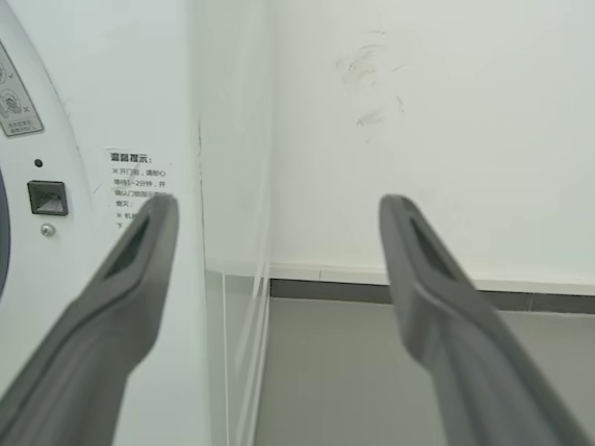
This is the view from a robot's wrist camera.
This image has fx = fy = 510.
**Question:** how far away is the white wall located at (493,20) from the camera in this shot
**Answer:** about 83.4 centimeters

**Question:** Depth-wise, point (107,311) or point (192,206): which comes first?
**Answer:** point (107,311)

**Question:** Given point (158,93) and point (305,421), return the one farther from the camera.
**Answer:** point (305,421)

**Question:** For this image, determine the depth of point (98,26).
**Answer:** about 24.3 centimeters

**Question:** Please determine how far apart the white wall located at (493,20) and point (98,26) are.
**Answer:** about 76.3 centimeters

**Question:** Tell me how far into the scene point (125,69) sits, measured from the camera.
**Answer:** about 25.2 centimeters

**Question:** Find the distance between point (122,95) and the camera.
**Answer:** about 25.8 centimeters

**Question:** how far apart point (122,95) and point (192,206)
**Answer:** about 7.1 centimeters

